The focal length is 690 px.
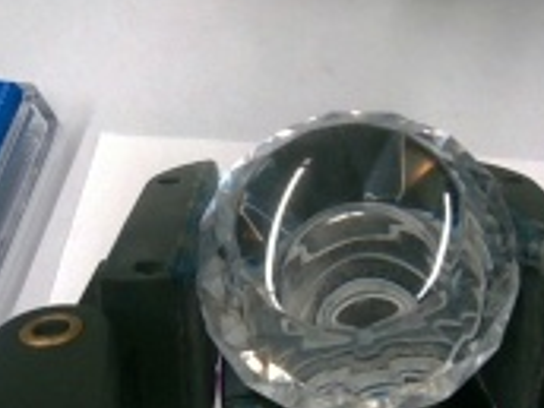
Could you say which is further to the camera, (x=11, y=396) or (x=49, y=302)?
(x=49, y=302)

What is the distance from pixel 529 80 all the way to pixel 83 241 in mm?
105

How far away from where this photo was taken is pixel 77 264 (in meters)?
0.151

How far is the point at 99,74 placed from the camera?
6.91 inches

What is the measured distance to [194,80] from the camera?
16.9 cm

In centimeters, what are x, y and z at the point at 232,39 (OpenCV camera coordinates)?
(-0.9, -4.0, 17.3)

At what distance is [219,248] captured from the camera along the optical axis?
89mm

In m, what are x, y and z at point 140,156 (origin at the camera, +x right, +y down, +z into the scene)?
(-0.030, -0.011, 0.161)

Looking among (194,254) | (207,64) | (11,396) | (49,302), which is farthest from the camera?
(207,64)

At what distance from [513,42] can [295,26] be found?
0.169ft

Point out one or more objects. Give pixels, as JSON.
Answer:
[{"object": "faceted clear crystal knob", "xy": [349, 273]}]

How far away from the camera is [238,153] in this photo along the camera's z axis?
0.157m

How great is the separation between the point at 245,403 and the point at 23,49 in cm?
12.5

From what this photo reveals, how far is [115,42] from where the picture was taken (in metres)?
0.179

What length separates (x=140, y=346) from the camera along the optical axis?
0.267 ft

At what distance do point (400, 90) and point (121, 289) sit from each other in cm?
9.7

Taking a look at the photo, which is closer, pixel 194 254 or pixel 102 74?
pixel 194 254

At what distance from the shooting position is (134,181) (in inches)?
6.24
